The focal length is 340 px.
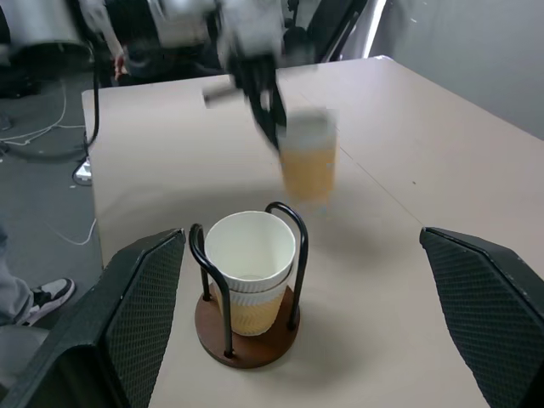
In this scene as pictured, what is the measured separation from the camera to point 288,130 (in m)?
0.332

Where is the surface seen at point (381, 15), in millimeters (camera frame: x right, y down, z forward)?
(396, -671, 1170)

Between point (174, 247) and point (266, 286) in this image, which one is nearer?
point (174, 247)

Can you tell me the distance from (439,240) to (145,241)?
80mm

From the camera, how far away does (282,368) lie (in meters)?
0.298

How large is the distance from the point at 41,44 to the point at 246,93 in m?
0.179

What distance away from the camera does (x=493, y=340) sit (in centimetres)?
7.2

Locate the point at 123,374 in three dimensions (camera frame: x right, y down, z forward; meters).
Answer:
(-0.027, 0.032, 0.063)

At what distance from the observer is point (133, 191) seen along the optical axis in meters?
0.466

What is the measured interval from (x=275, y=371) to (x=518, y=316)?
265mm

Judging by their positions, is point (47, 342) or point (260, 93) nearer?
point (47, 342)

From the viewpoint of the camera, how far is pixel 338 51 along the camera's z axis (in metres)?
1.153

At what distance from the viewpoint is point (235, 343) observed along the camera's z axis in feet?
0.999

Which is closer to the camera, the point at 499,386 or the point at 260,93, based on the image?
the point at 499,386

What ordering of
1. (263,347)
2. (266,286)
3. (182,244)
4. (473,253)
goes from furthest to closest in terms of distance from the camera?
(263,347) > (266,286) > (182,244) > (473,253)

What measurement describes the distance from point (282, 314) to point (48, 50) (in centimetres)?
31.8

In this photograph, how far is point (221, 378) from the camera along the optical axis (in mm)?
289

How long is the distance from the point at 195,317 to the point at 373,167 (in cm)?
36.3

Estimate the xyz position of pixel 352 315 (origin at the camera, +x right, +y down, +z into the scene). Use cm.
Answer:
(8.5, 11.1, 34.0)

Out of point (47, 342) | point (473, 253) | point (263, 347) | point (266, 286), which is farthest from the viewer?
point (263, 347)

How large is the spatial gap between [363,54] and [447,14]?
0.333 metres

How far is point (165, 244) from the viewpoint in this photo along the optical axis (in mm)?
87

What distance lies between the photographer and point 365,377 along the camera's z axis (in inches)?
11.68
